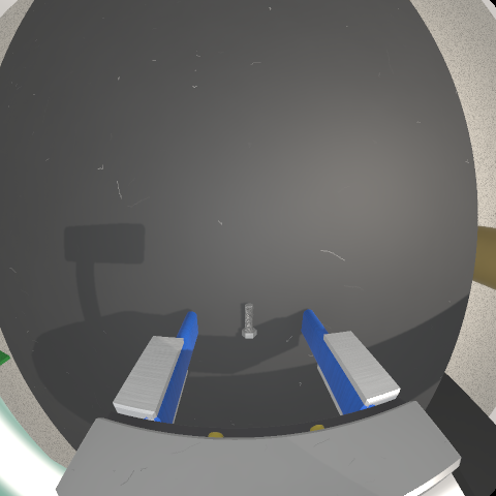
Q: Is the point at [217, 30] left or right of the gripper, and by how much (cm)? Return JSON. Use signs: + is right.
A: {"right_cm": -2.5}
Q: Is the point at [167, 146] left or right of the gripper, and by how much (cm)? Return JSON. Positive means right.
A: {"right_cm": -5.8}
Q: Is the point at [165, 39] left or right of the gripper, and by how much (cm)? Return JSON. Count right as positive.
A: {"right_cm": -7.0}
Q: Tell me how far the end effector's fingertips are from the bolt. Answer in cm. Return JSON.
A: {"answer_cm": 0.4}
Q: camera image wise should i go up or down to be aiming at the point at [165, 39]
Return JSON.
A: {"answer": "up"}
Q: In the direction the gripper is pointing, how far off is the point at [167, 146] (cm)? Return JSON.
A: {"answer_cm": 0.8}
